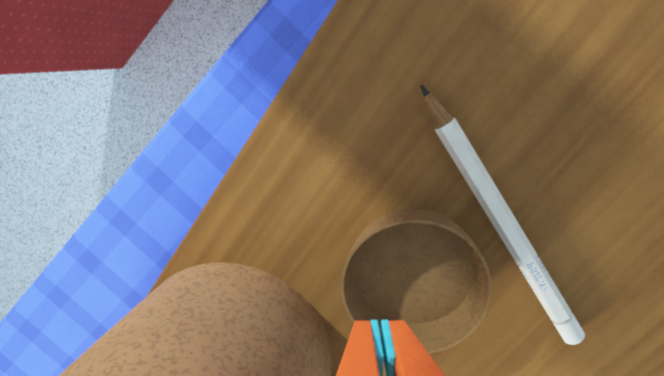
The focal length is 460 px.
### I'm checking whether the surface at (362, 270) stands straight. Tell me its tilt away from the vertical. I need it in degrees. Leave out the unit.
90

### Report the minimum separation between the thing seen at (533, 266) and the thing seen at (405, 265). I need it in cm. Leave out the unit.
1.0

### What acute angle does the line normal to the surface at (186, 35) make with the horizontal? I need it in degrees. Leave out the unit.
90

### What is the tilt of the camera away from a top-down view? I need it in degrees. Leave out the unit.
17

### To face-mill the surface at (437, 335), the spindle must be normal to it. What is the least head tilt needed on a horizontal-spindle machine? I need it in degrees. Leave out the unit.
6

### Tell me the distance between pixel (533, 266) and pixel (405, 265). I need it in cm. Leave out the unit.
4.8

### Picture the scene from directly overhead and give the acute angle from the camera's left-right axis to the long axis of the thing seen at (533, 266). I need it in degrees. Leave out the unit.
56

